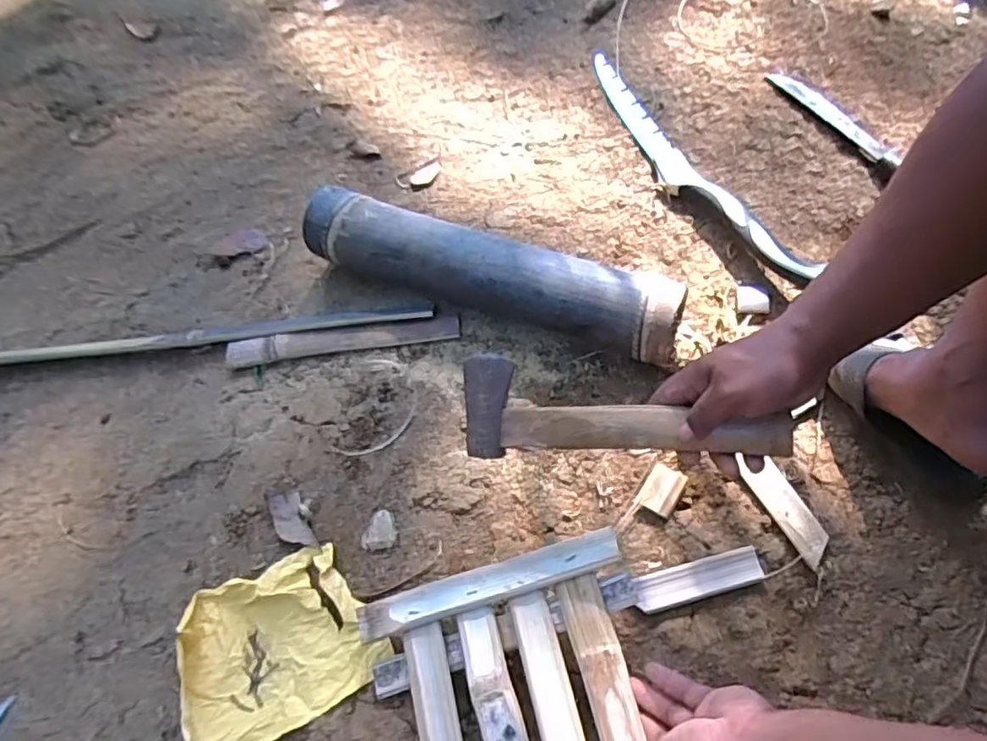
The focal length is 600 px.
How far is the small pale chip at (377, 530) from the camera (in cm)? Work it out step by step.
Opposite edges: (380, 509), (380, 550)
Real size ≈ 4.2 cm
Size in pixels = 550 - 509 = 41 px
Distance = focal length × real size / size in pixels = 600 × 4.2 / 41 = 61.5 cm
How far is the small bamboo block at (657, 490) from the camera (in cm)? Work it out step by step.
Opposite edges: (672, 468), (650, 511)
Real size ≈ 5.0 cm
Size in pixels = √((672 - 650)² + (511 - 468)²) = 48 px
Distance = focal length × real size / size in pixels = 600 × 5.0 / 48 = 62.5 cm
